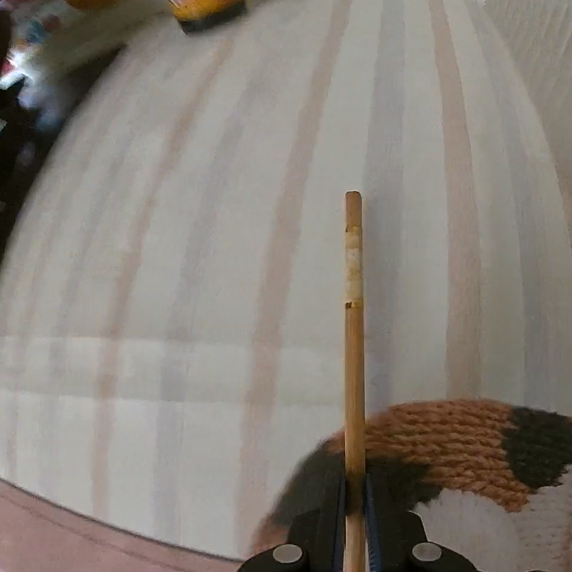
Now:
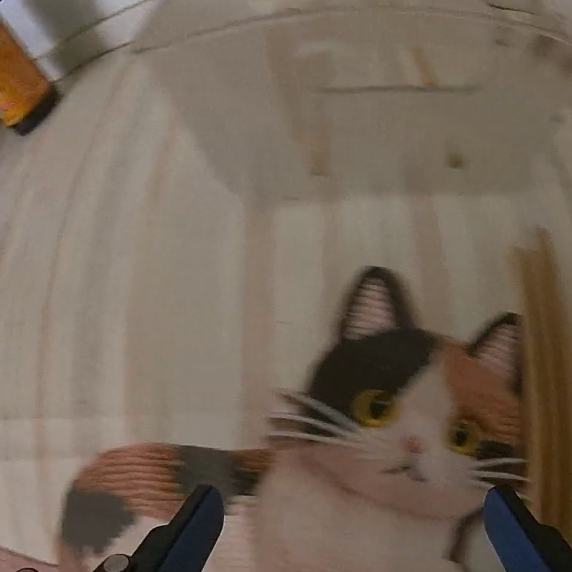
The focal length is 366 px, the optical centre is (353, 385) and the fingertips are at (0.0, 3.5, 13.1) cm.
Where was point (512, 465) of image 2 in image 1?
out of view
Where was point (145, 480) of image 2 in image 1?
[468, 444]
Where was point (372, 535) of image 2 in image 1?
out of view
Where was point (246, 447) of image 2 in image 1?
out of view
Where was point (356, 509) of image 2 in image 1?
out of view
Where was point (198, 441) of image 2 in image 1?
[534, 402]
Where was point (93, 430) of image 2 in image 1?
[376, 374]
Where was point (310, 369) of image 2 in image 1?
out of view
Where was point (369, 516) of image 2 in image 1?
out of view
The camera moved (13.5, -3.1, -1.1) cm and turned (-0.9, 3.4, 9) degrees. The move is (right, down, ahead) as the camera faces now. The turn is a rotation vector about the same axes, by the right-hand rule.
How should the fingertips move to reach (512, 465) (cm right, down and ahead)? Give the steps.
In image 1: out of view, so can't triangulate
Estimated depth ≈ 14.9 cm
Right of the camera ≈ 7.1 cm
Down from the camera ≈ 3.5 cm
Offset = (right, down, depth) − fingertips = (7.1, 3.5, 14.9) − (0.0, 3.5, 13.1) = (7.1, 0.0, 1.8) cm
Is that point where the fingertips would close? no
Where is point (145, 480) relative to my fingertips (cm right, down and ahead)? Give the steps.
In image 1: (468, 444)
Lens distortion: too large to triangulate
Estimated depth ≈ 14.8 cm
Right of the camera ≈ -9.8 cm
Down from the camera ≈ 4.5 cm
Offset = (right, down, depth) − fingertips = (-9.8, 4.5, 14.8) − (0.0, 3.5, 13.1) = (-9.8, 1.0, 1.7) cm
Is that point where the fingertips would close? no
